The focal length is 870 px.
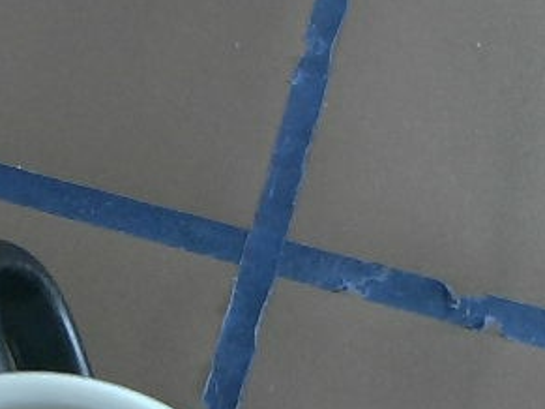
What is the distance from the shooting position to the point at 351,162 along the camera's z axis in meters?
0.237

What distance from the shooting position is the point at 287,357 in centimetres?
22.5

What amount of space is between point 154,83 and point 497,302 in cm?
11.1

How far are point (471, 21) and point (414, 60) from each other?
2.0 cm

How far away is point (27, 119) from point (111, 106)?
0.081 ft

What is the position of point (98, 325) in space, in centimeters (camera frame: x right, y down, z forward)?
(-4.6, 3.2, 23.1)

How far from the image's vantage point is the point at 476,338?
223 mm

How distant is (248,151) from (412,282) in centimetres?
5.7

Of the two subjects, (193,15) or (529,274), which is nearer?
(529,274)

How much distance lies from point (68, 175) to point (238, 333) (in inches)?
2.56

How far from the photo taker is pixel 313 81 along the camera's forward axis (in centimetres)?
24.3

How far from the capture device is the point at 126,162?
0.793 feet

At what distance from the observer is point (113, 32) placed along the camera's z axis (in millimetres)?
252

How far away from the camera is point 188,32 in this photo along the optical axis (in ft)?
0.820

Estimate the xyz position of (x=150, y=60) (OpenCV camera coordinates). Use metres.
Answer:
(-0.035, -0.041, 0.249)

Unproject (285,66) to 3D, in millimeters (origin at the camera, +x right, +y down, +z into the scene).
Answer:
(4, -39, 245)

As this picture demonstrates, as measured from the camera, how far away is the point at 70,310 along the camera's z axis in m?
0.217

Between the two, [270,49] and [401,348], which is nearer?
[401,348]

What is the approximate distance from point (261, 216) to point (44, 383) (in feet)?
0.323

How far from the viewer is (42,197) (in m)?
0.241
